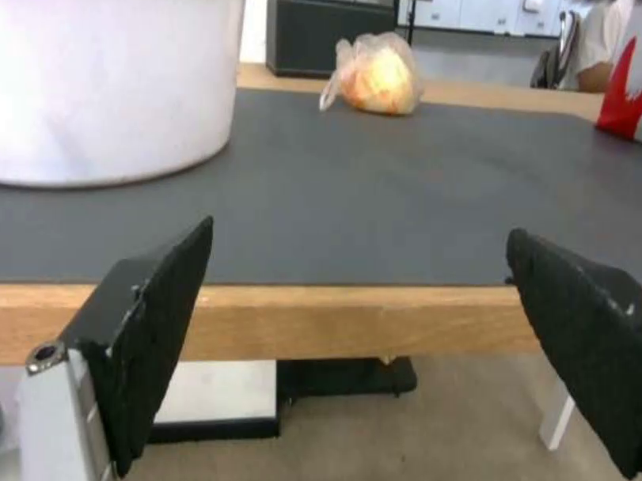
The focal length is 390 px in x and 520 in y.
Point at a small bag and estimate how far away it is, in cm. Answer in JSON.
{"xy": [377, 73], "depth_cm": 44.7}
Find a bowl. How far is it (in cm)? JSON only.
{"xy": [100, 73], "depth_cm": 21.1}
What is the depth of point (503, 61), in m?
3.034
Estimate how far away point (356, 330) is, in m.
0.202
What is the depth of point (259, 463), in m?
1.024
